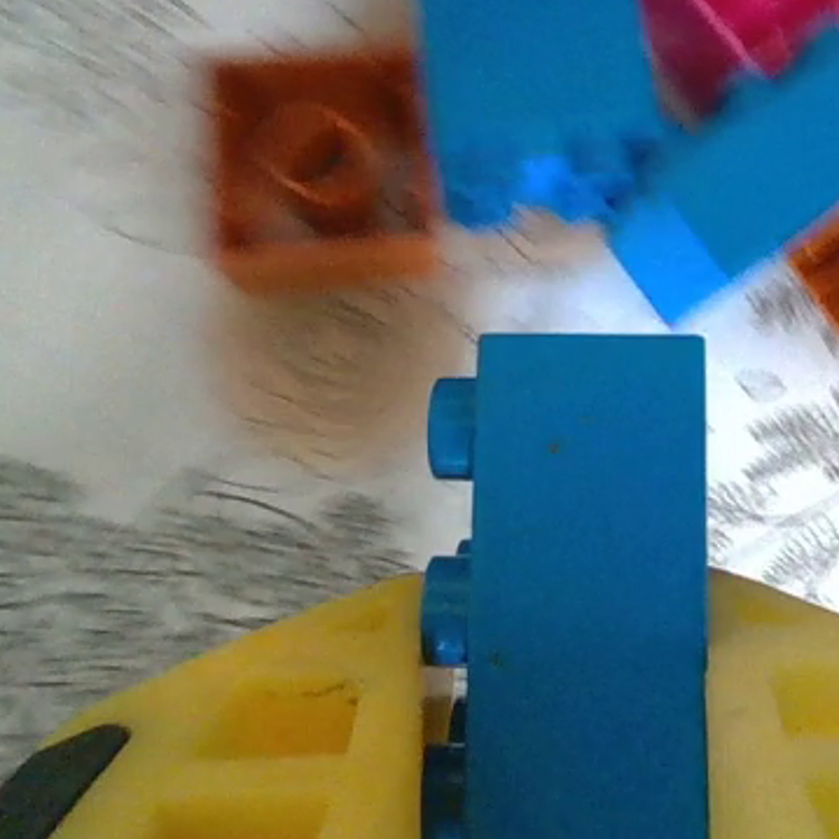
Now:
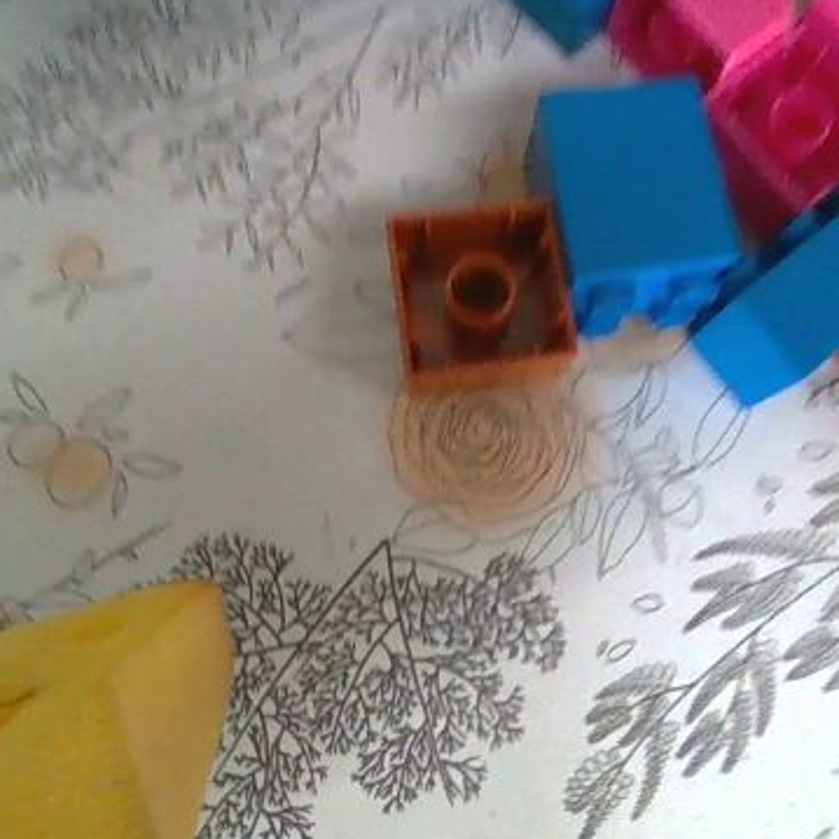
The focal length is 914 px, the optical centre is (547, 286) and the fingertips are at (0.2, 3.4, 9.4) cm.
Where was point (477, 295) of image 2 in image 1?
[321, 161]
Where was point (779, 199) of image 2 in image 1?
[727, 62]
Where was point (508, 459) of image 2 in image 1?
[364, 378]
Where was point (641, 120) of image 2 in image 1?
out of view
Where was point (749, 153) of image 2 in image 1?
[692, 3]
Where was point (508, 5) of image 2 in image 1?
out of view
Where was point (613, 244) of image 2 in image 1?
[490, 95]
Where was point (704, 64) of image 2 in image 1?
out of view
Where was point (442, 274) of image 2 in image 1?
[280, 134]
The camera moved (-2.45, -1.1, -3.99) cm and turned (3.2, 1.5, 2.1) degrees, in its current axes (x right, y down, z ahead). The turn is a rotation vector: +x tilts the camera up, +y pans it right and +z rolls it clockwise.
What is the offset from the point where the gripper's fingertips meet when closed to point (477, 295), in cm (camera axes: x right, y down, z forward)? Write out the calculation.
In image 1: (321, 161)
Lens distortion: small
With the camera's turn undone = (321, 161) rotated by (-3.2, -1.5, -2.1) degrees = (293, 221)
Disparity in x = 293 - 477 = -184 px
Pixels from centre = 293 - 547 = -254 px
Depth = (focal length * move right - pixels from centre * move ahead) / disparity = (914 * (-2.45) - (-254) * (-3.99)) / (-184) = (-2239.3 - 1013.46) / (-184) = -3252.76 / (-184) = 17.7 cm
Right of the camera = (x - centre x) * depth / focal length = (477 - 547) * 17.7 / 914 = -1.4 cm
Down from the camera = (y - centre y) * depth / focal length = (295 - 286) * 17.7 / 914 = 0.2 cm
From the fingertips = (right, down, depth) - fingertips = (-1.4, 0.2, 17.7) - (0.2, 3.4, 9.4) = (-1.6, -3.2, 8.3) cm
Between the fingers? no
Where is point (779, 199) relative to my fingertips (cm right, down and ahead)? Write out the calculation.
In image 1: (727, 62)
Lens distortion: small
With the camera's turn undone = (727, 62) rotated by (-3.2, -1.5, -2.1) degrees = (693, 110)
Disparity in y = 110 - 199 = -89 px
Pixels from centre = 110 - 286 = -176 px
Depth = (focal length * move down - pixels from centre * move ahead) / disparity = (914 * (-1.1) - (-176) * (-3.99)) / (-89) = (-1005.4 - 702.24) / (-89) = -1707.64 / (-89) = 19.2 cm
Right of the camera = (x - centre x) * depth / focal length = (779 - 547) * 19.2 / 914 = 4.9 cm
Down from the camera = (y - centre y) * depth / focal length = (199 - 286) * 19.2 / 914 = -1.8 cm
From the fingertips = (right, down, depth) - fingertips = (4.9, -1.8, 19.2) - (0.2, 3.4, 9.4) = (4.7, -5.2, 9.8) cm
Between the fingers? no
